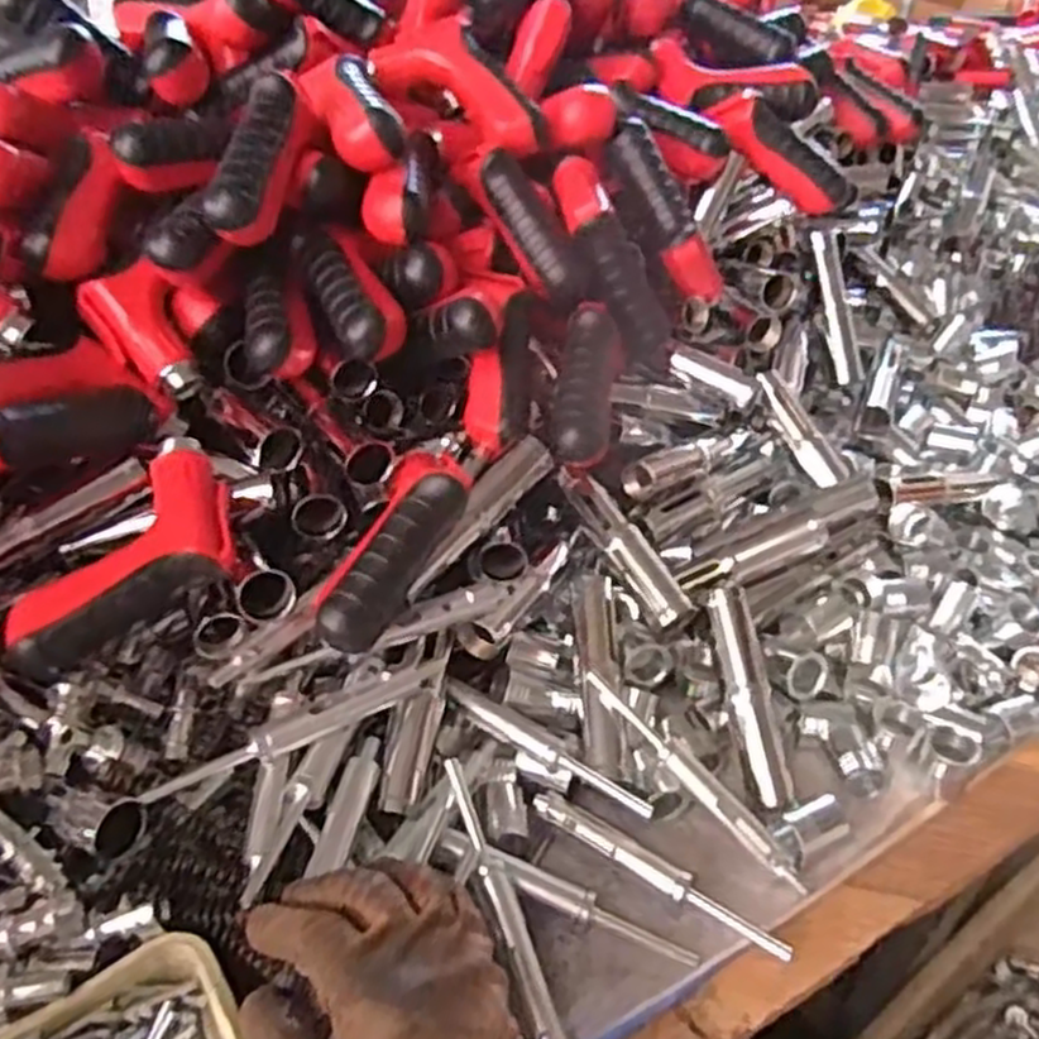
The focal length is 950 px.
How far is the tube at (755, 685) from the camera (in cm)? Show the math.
Endpoints: (721, 585), (774, 811)
Actual span ≈ 13.5 cm
Span in pixels = √((774 - 721)² + (811 - 585)²) = 232 px
Depth = focal length × actual span / span in pixels = 950 × 13.5 / 232 = 55.3 cm
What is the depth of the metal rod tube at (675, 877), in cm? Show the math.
Endpoints: (535, 796), (791, 957)
Actual span ≈ 15.8 cm
Span in pixels = √((791 - 535)² + (957 - 796)²) = 302 px
Depth = focal length × actual span / span in pixels = 950 × 15.8 / 302 = 49.7 cm
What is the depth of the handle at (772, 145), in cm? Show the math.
Endpoints: (722, 100), (841, 210)
Actual span ≈ 12.6 cm
Span in pixels = √((841 - 722)² + (210 - 100)²) = 162 px
Depth = focal length × actual span / span in pixels = 950 × 12.6 / 162 = 73.9 cm
